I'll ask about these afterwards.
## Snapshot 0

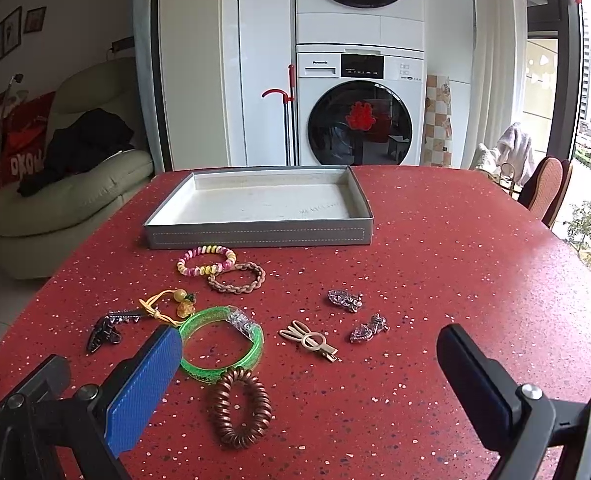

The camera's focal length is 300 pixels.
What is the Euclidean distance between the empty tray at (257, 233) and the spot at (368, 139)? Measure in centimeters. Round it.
Roughly 116 centimeters.
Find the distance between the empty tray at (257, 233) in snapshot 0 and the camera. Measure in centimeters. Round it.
Roughly 36 centimeters.
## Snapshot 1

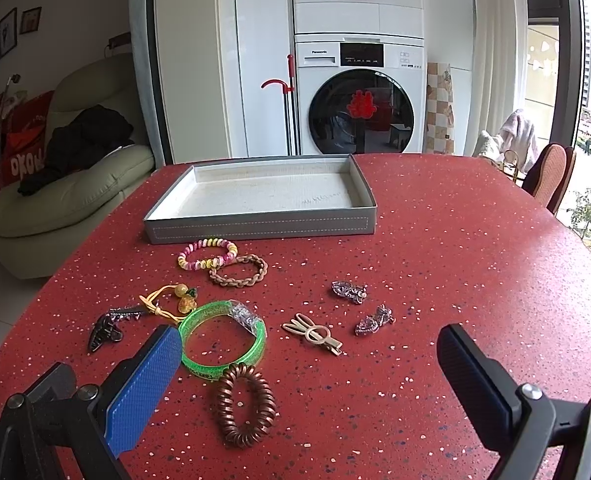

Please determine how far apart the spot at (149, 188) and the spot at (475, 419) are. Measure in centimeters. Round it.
Roughly 62 centimeters.
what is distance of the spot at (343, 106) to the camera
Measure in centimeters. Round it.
Roughly 127 centimeters.
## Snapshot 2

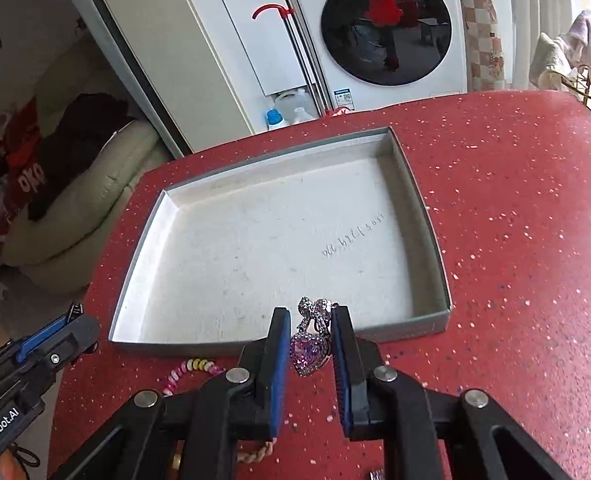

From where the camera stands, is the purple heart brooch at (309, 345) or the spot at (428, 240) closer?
The purple heart brooch at (309, 345).
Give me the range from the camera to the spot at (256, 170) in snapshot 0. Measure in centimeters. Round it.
Roughly 53 centimeters.
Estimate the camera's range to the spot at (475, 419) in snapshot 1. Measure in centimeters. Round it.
Roughly 7 centimeters.
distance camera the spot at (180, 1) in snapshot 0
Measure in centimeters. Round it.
Roughly 81 centimeters.
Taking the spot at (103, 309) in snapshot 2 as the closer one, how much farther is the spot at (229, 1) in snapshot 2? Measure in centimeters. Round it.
Roughly 53 centimeters.
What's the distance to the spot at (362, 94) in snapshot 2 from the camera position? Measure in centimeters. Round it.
Roughly 111 centimeters.
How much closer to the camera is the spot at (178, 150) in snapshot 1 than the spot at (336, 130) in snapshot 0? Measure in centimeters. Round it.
18 centimeters.
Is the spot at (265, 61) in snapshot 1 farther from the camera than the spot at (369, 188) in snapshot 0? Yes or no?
Yes.
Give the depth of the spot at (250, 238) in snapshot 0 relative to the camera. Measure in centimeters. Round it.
Roughly 36 centimeters.
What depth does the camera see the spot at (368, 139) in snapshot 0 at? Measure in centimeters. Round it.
Roughly 134 centimeters.
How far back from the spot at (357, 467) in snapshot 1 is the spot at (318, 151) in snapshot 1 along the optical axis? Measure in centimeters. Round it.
Roughly 126 centimeters.
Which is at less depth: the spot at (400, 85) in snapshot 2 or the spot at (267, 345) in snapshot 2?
The spot at (267, 345) in snapshot 2.
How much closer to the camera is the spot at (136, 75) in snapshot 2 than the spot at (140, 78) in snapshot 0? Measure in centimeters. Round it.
18 centimeters.
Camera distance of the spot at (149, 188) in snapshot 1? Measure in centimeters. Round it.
Roughly 56 centimeters.
